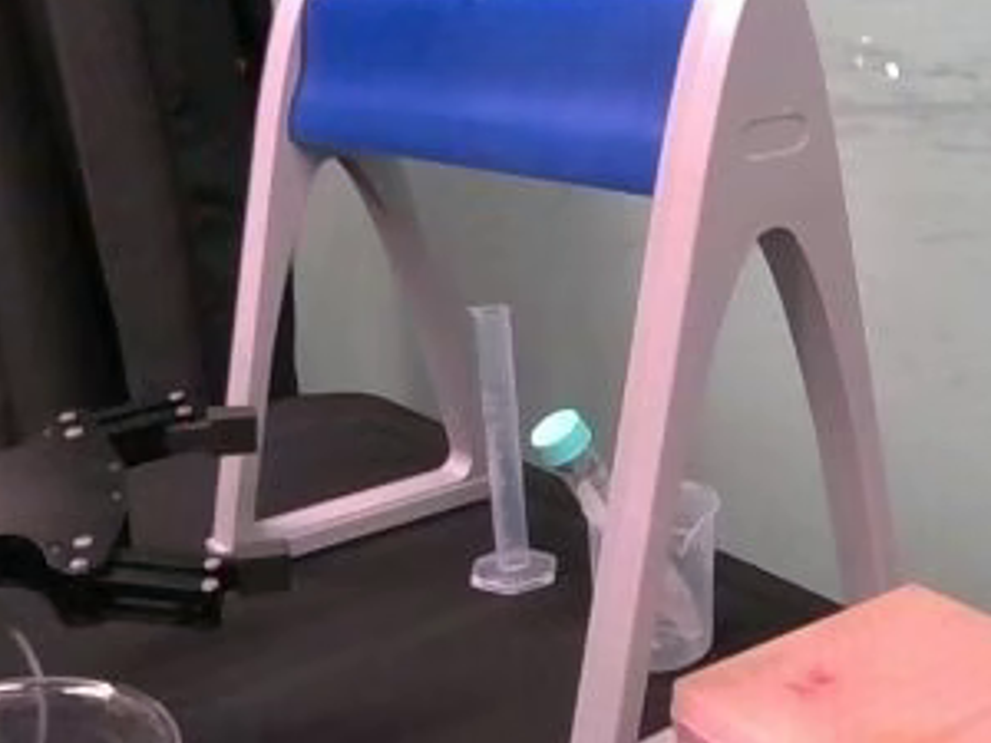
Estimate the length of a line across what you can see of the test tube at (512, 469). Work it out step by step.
Real span ≈ 13.0 cm
Opposite edges: (512, 318), (512, 592)
Apparent span = 592 − 318 = 274 px
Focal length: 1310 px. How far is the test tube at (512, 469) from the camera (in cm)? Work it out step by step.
Distance from the camera = focal length × real span ÷ apparent span = 1310 × 13.0 ÷ 274 = 62.2 cm
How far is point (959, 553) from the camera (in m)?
0.864
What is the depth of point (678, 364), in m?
0.399
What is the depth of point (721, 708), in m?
0.414
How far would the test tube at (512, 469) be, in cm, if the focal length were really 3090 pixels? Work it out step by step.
Distance from the camera = focal length × real span ÷ apparent span = 3090 × 13.0 ÷ 274 = 146.6 cm
